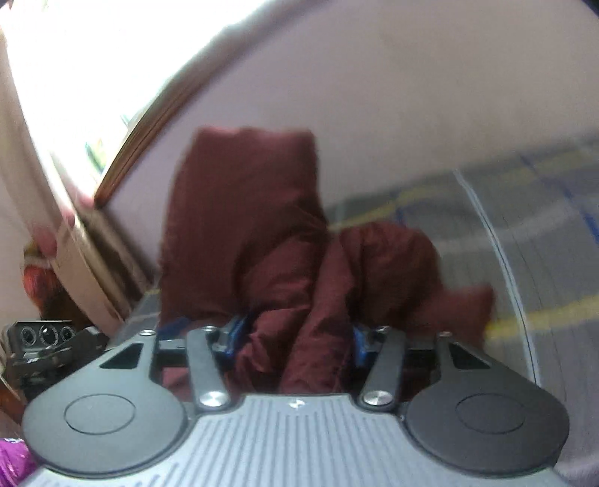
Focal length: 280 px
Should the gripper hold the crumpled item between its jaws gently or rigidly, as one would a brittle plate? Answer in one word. Gently
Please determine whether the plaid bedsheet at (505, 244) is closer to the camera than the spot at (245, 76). Yes
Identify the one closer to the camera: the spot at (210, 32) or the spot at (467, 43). Of the spot at (210, 32) and the spot at (467, 43), nearest the camera position is the spot at (467, 43).
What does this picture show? A gripper is holding up a bunched piece of dark reddish-brown fabric above a patterned cloth surface, with a bright window and curtain to the left.
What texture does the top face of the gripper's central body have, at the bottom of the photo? It has fine parallel ridges.
